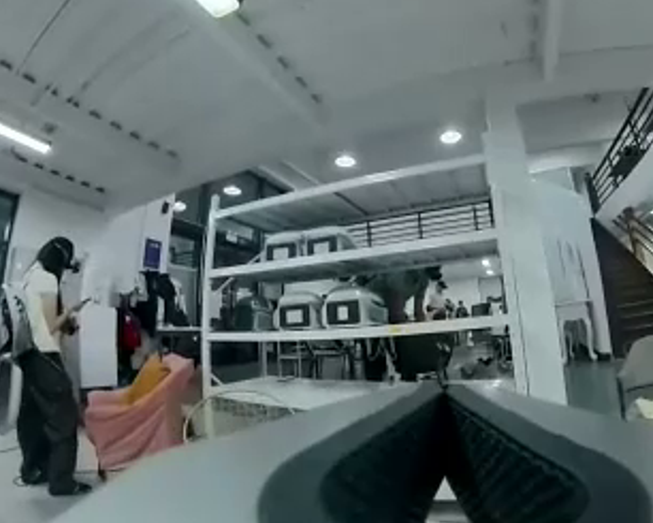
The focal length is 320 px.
Comparing how far the point at (154,127) and the point at (502,77) are from the camera, the farther is the point at (154,127).
Of the point at (316,197) and the point at (180,302), the one sitting further away is the point at (180,302).
From the point at (651,13) to the point at (210,383) it is 13 ft.
In this image, the depth of the point at (210,383) is roughly 7 ft.
Measured point to point, the point at (316,197) and the point at (502,77) are 6 ft apart.
The photo places the point at (340,336) at a depth of 6 ft.
